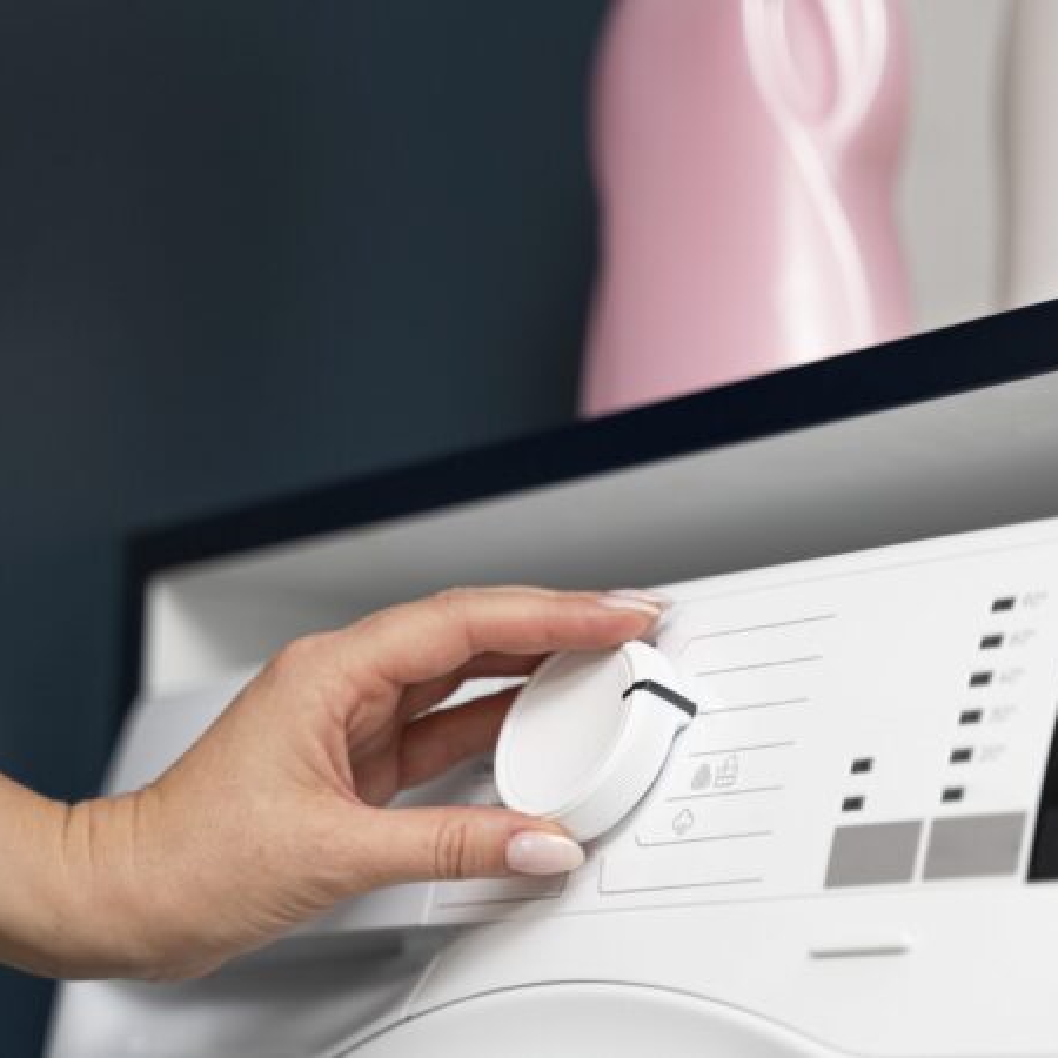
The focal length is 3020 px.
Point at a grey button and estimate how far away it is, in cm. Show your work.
Location: (974, 845)
Opposite edges: (925, 859), (1026, 828)
Span in the image = √((1026 − 925)² + (859 − 828)²) = 106 px
Actual span ≈ 2.2 cm
Distance = focal length × actual span ÷ span in the image = 3020 × 2.2 ÷ 106 = 62.7 cm
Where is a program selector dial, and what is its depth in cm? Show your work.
Location: (591, 737)
Opposite edges: (518, 809), (668, 659)
Span in the image = √((668 − 518)² + (809 − 659)²) = 212 px
Actual span ≈ 5.0 cm
Distance = focal length × actual span ÷ span in the image = 3020 × 5.0 ÷ 212 = 71.2 cm
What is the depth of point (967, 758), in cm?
64.5
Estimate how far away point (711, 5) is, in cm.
92.0
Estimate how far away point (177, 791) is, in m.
0.748
